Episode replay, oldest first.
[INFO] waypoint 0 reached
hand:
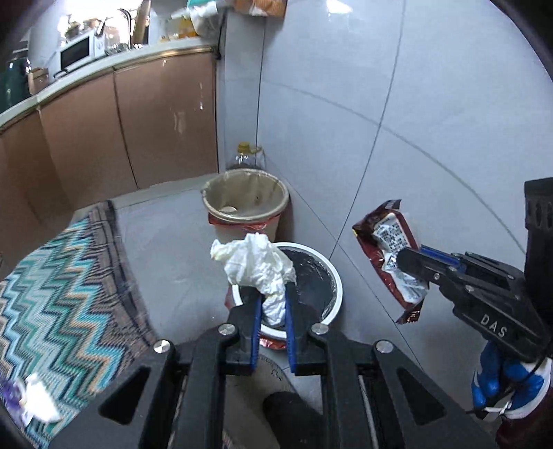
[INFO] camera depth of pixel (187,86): 27.5 inches.
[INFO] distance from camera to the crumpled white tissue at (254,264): 4.2 inches.
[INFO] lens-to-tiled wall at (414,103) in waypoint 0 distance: 8.5 inches.
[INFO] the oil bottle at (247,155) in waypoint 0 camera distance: 30.6 inches.
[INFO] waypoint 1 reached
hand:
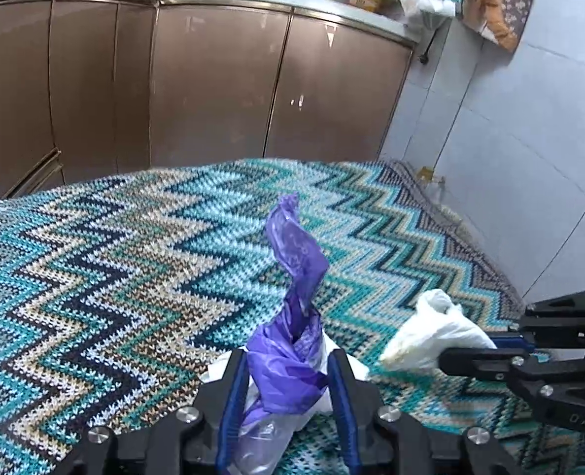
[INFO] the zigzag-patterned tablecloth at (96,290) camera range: 6.8 inches.
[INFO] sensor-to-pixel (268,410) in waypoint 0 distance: 13.8 inches.
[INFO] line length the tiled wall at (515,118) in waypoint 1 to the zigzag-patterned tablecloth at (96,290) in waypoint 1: 37.8 inches.
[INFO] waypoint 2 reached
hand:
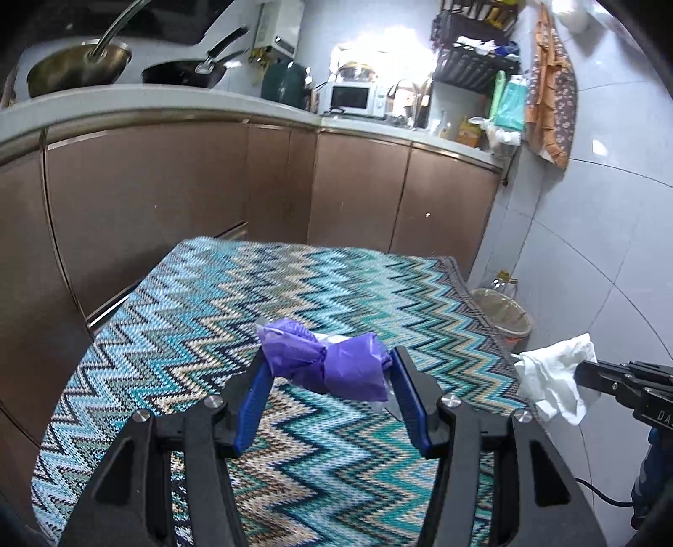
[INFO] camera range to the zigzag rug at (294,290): 15.6 inches.
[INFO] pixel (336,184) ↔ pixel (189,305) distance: 41.5 inches.
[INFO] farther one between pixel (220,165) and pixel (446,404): Pixel (220,165).
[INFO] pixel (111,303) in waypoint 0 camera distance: 7.0 inches.
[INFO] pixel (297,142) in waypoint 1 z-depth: 44.0 inches.
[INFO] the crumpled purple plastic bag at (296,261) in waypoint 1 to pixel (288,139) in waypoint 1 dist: 41.9 inches.
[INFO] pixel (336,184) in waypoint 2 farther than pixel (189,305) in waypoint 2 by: 35.0 inches.
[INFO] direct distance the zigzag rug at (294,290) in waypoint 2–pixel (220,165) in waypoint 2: 16.4 inches.
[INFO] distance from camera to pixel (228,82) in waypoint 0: 24.7 inches.
